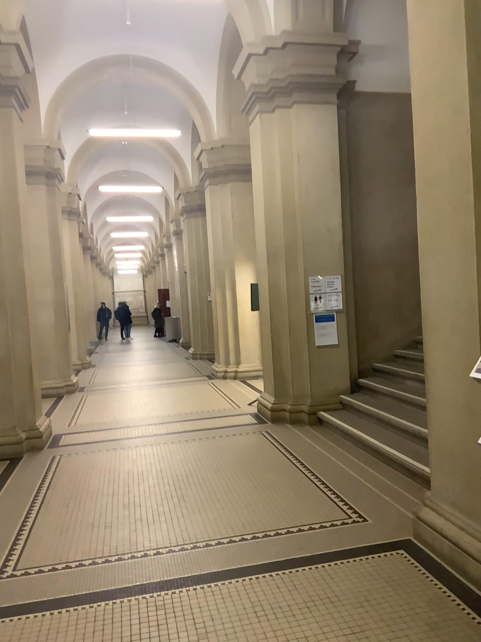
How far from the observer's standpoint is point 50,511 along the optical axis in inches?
162

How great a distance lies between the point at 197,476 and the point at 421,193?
3.07 meters

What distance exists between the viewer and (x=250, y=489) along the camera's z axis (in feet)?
14.4

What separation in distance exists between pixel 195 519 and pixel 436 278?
7.75ft

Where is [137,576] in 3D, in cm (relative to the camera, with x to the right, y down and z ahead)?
(-59, 152, 309)

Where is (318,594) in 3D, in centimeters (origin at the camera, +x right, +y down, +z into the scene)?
(41, 147, 280)

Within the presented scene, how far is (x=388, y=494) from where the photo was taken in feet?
13.4

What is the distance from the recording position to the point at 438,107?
2939 mm

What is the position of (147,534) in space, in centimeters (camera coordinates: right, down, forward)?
(-63, 151, 365)

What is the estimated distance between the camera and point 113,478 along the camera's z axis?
4.78 m

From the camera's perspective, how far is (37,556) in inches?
134

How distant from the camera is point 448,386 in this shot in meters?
3.11

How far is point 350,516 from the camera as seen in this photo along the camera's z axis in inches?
147

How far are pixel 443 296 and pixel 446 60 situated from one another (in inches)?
50.5

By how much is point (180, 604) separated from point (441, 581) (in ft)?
4.57

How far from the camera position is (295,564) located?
123 inches
